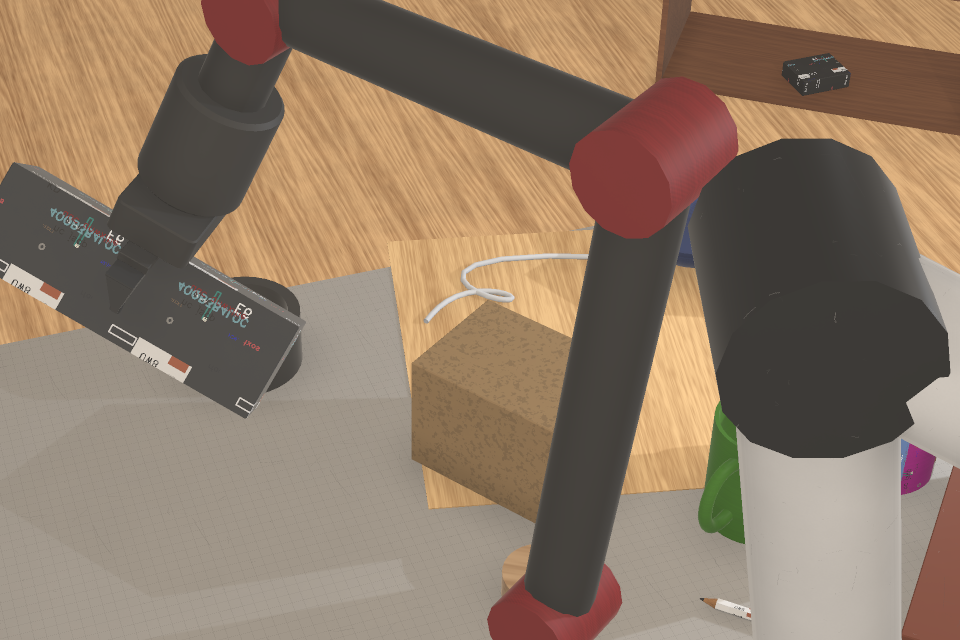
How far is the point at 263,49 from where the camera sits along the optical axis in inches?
41.21

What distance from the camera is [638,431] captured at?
55.79 inches

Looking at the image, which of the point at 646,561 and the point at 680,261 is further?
the point at 680,261

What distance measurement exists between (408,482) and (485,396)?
0.373 feet

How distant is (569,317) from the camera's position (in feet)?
5.017

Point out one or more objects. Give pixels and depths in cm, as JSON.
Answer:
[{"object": "box", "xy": [490, 405], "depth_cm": 129.5}]

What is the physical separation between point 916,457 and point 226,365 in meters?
0.520

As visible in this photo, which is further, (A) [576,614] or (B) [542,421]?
(B) [542,421]

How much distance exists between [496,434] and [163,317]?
26.9 cm

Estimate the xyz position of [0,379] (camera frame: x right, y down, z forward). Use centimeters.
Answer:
(-38.6, 4.8, 145.0)

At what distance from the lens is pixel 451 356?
133.2 cm

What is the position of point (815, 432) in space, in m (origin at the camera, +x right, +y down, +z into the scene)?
(0.131, 0.044, 0.705)

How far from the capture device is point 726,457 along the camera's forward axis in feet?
4.224

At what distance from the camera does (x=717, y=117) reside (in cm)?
87.5

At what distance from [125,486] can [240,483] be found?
86mm

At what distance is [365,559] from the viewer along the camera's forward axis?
1303mm

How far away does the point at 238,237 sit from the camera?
2731mm

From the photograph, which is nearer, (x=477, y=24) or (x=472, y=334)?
(x=472, y=334)
